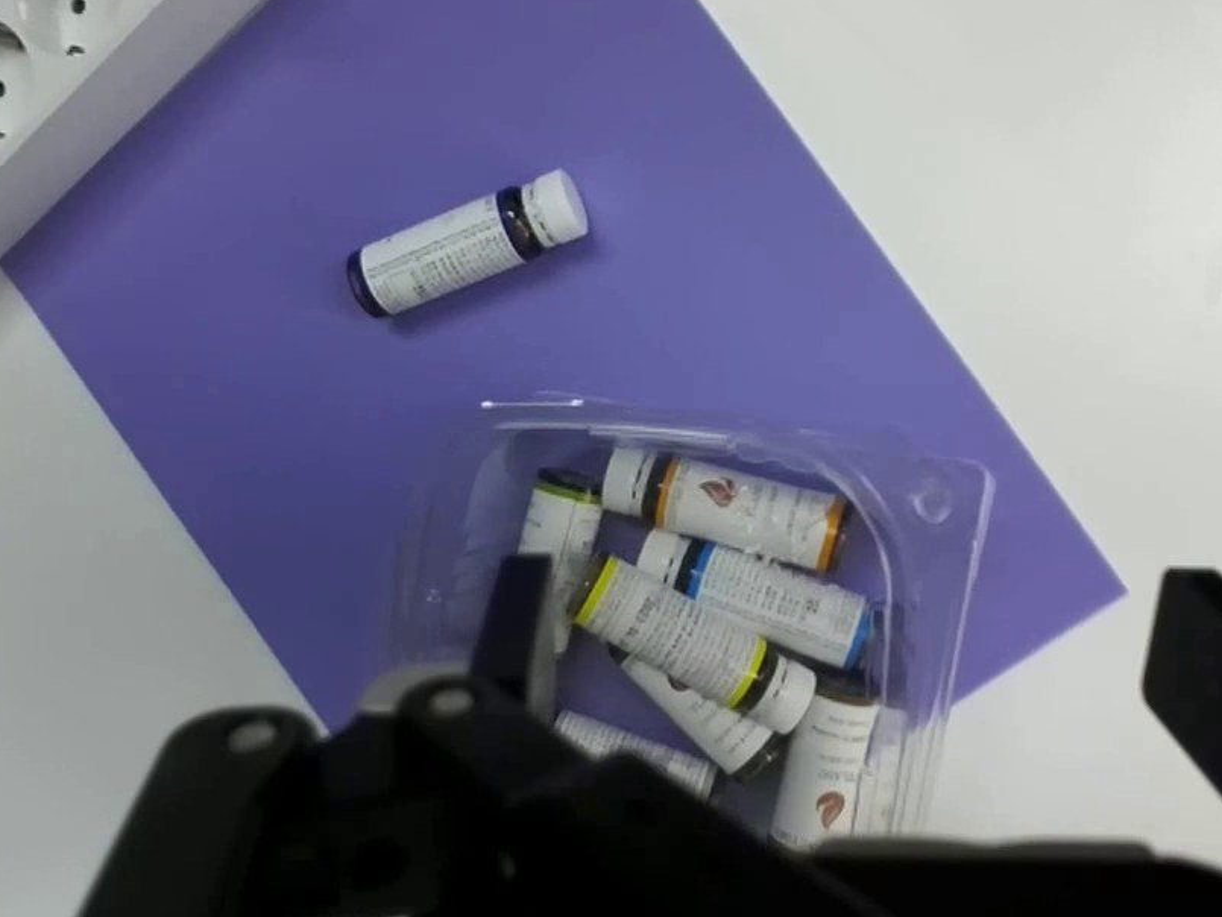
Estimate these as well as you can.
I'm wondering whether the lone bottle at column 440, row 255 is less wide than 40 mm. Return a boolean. True
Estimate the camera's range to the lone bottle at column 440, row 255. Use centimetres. 35.4 cm.
